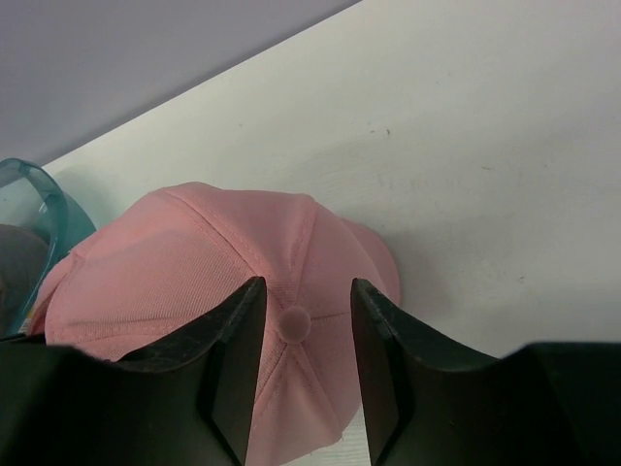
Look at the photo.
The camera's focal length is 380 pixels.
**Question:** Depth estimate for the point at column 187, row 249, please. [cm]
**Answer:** 16.0

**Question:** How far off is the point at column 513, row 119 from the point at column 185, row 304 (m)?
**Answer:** 0.332

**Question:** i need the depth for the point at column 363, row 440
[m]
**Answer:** 0.355

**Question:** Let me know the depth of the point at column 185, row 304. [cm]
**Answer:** 15.3

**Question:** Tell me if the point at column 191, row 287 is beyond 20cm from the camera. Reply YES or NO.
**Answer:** NO.

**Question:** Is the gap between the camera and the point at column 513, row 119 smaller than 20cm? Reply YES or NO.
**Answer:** NO.

